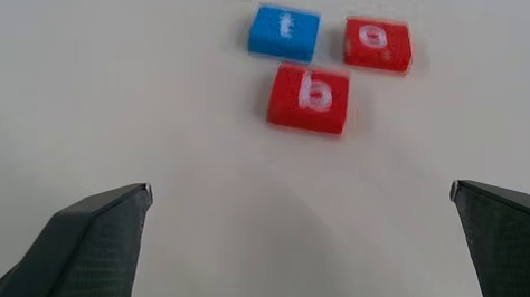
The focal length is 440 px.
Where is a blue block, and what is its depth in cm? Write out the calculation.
Location: (281, 31)
Edge pixels: (252, 27), (315, 38)
Size in pixels = √((315 - 252)² + (38 - 27)²) = 64 px
Actual size ≈ 3.1 cm
Depth = focal length × actual size / size in pixels = 440 × 3.1 / 64 = 21.3 cm
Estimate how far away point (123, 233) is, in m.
0.086
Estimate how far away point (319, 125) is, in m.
0.179
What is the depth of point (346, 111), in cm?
17.9
